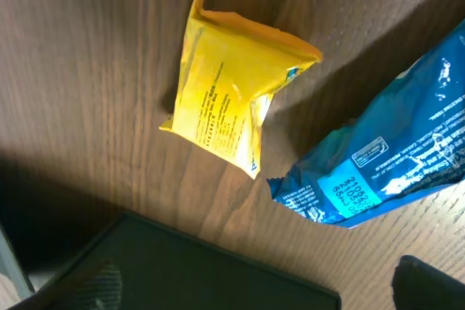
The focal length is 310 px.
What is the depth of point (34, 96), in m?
0.208
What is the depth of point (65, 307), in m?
0.069
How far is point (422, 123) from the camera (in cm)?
11.2
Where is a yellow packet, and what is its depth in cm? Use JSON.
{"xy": [245, 57], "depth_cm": 12.4}
